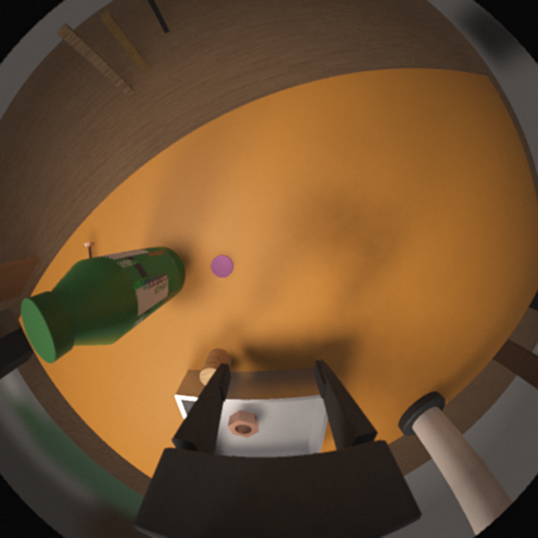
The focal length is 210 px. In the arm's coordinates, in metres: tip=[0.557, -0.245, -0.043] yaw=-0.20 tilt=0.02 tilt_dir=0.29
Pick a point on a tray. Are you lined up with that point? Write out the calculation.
Tray: at (274, 419)
Where the gripper would land: (270, 345)
Gap right in the picture ~ 0.001 m
Gap up in the picture ~ -0.110 m
Picture right, in the arm's axes = (cos(yaw), sin(yaw)) = (cos(-0.20), sin(-0.20)) = (0.980, -0.199)
Picture up, in the arm's axes = (-sin(yaw), cos(yaw)) = (0.199, 0.980)
Move = gap right * picture right + gap up * picture up = 0.001 * (0.980, -0.199) + (-0.110) * (0.199, 0.980) = (-0.021, -0.108) m
Goal = tip + move = (0.557, -0.245) + (-0.021, -0.108) = (0.536, -0.353) m
Distance to move = sqrt((-0.021)**2 + (-0.108)**2) = 0.110 m
Lined up (within 0.02 m)? 0.110 >= 0.02, so no
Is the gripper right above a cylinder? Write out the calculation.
Cylinder: at (213, 363)
Where the gripper would land: (270, 345)
Gap right in the picture ~ -0.050 m
Gap up in the picture ~ -0.003 m
Picture right, in the arm's axes = (cos(yaw), sin(yaw)) = (cos(-0.20), sin(-0.20)) = (0.980, -0.199)
Picture up, in the arm's axes = (-sin(yaw), cos(yaw)) = (0.199, 0.980)
Move = gap right * picture right + gap up * picture up = -0.050 * (0.980, -0.199) + (-0.003) * (0.199, 0.980) = (-0.050, 0.007) m
Goal = tip + move = (0.557, -0.245) + (-0.050, 0.007) = (0.507, -0.238) m
Distance to move = sqrt((-0.050)**2 + 0.007**2) = 0.050 m
Lined up (within 0.02 m)? 0.050 >= 0.02, so no
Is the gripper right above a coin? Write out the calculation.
Coin: at (222, 266)
Where the gripper would land: (270, 345)
Gap right in the picture ~ -0.038 m
Gap up in the picture ~ 0.079 m
Picture right, in the arm's axes = (cos(yaw), sin(yaw)) = (cos(-0.20), sin(-0.20)) = (0.980, -0.199)
Picture up, in the arm's axes = (-sin(yaw), cos(yaw)) = (0.199, 0.980)
Move = gap right * picture right + gap up * picture up = -0.038 * (0.980, -0.199) + 0.079 * (0.199, 0.980) = (-0.022, 0.085) m
Goal = tip + move = (0.557, -0.245) + (-0.022, 0.085) = (0.535, -0.160) m
Distance to move = sqrt((-0.022)**2 + 0.085**2) = 0.088 m
Lined up (within 0.02 m)? 0.088 >= 0.02, so no
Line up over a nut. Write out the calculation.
Nut: at (243, 419)
Where the gripper would land: (270, 345)
Gap right in the picture ~ -0.034 m
Gap up in the picture ~ -0.093 m
Picture right, in the arm's axes = (cos(yaw), sin(yaw)) = (cos(-0.20), sin(-0.20)) = (0.980, -0.199)
Picture up, in the arm's axes = (-sin(yaw), cos(yaw)) = (0.199, 0.980)
Move = gap right * picture right + gap up * picture up = -0.034 * (0.980, -0.199) + (-0.093) * (0.199, 0.980) = (-0.052, -0.084) m
Goal = tip + move = (0.557, -0.245) + (-0.052, -0.084) = (0.505, -0.329) m
Distance to move = sqrt((-0.052)**2 + (-0.084)**2) = 0.099 m
Lined up to begin with (within 0.02 m)? 0.099 >= 0.02, so no
